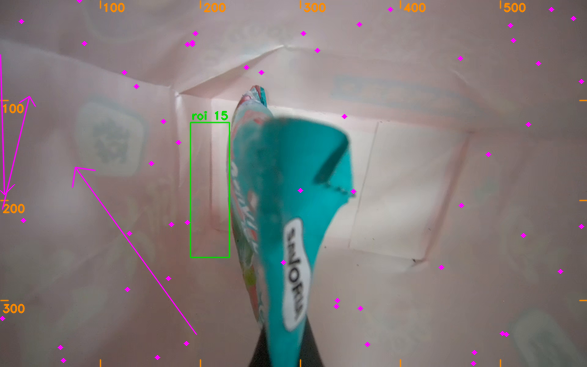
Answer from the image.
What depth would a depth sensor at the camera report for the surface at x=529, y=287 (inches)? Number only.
7.1

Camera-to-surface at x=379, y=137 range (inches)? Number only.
9.3

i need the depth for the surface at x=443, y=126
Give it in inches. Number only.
9.0

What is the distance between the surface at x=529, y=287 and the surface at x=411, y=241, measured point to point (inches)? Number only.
3.7

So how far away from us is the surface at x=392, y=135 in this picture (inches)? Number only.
9.3

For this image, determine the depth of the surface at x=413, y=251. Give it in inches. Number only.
9.6

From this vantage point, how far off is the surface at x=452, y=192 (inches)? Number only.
9.1

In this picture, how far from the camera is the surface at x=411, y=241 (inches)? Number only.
9.6

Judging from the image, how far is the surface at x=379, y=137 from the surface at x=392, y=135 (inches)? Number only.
0.6

